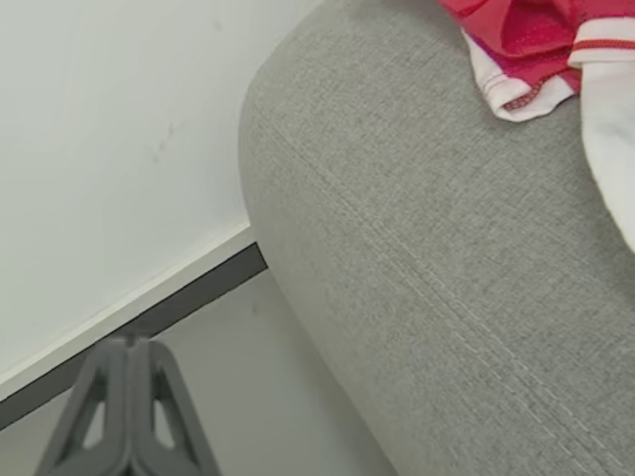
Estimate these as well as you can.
> What's the distance to the spot at pixel (36, 205) from the camera position? Use a full sentence.
The depth of the spot at pixel (36, 205) is 667 mm.
> How far does the camera sit from the spot at pixel (287, 454)? Use a full sentence.
From the viewpoint of this photo, the spot at pixel (287, 454) is 620 mm away.
> How far away does the spot at pixel (342, 17) sit from the point where this was shot? Use a full sentence.
The spot at pixel (342, 17) has a depth from the camera of 406 mm.
> What depth does the camera see the spot at pixel (591, 420) at? Use a full sentence.
The scene depth at the spot at pixel (591, 420) is 206 mm.
> distance camera the spot at pixel (434, 241)
Use a full sentence.
In camera coordinates, the spot at pixel (434, 241) has a depth of 273 mm.
> Where along the depth axis is the spot at pixel (73, 58), counting from the camera? Use a full sentence.
The distance between the lens and the spot at pixel (73, 58) is 615 mm.
> Determine whether the spot at pixel (533, 311) is positioned at a distance of less than 100 mm from the camera.
nope
